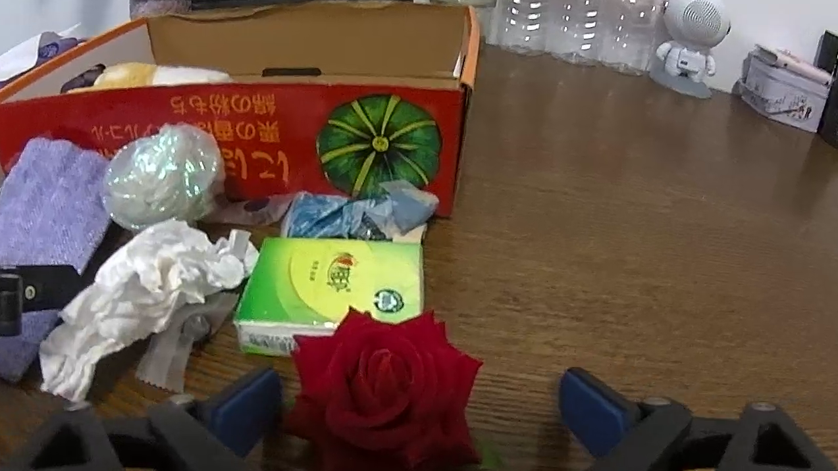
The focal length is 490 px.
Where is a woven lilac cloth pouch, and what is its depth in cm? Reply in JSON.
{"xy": [49, 214], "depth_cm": 20.9}
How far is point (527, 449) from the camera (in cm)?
15.0
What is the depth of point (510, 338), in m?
0.190
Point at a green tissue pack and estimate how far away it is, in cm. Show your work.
Location: (305, 283)
Endpoints: (241, 295), (422, 299)
Size in the image = sqrt((422 - 241)**2 + (299 - 295)**2) = 181 px
True size ~ 6.8 cm
Depth = focal length * true size / size in the image = 490 * 6.8 / 181 = 18.4 cm
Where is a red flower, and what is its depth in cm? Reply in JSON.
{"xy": [382, 398], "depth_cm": 12.8}
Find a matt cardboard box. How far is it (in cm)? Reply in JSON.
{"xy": [349, 99], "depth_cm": 21.2}
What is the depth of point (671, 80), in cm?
50.5
